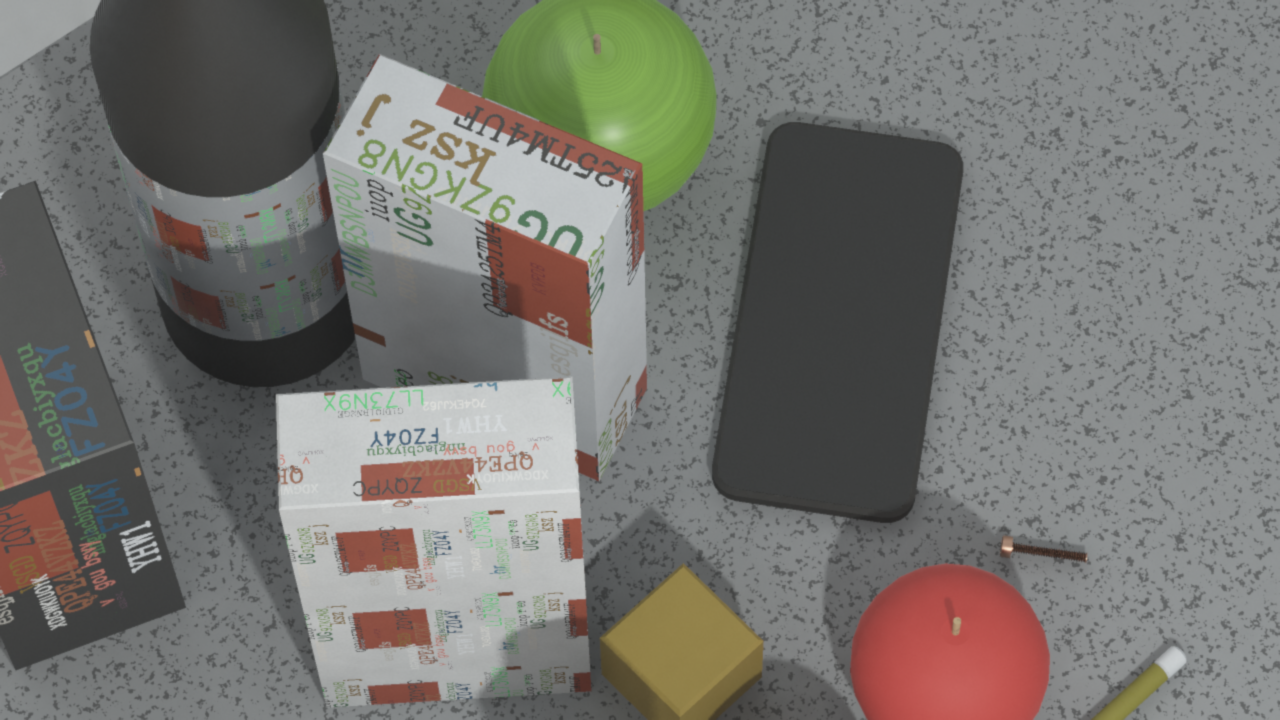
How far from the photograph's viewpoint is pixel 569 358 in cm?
132.6

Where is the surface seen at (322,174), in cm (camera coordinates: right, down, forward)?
(-10.3, -6.0, 131.5)

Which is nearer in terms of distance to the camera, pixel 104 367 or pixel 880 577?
pixel 104 367

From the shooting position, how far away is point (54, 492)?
50.08 inches

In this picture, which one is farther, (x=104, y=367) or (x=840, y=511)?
(x=840, y=511)

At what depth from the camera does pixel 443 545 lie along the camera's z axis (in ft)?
4.103

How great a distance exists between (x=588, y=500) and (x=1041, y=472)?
15.8 centimetres

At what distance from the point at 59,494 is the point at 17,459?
2.2 centimetres

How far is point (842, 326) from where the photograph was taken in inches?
56.21

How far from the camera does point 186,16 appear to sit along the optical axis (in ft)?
4.021

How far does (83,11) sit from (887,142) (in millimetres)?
1026

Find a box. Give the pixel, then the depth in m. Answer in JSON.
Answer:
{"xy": [437, 539], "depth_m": 1.246}

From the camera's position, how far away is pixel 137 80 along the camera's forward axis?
1251 mm

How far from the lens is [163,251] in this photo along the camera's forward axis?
134.9 cm

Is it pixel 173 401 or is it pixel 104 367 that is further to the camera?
pixel 173 401

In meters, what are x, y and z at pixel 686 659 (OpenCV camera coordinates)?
(0.015, 0.099, 1.345)

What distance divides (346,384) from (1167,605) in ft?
0.974

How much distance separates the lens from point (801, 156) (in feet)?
4.775

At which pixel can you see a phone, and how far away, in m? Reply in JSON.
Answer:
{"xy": [838, 323], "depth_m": 1.428}
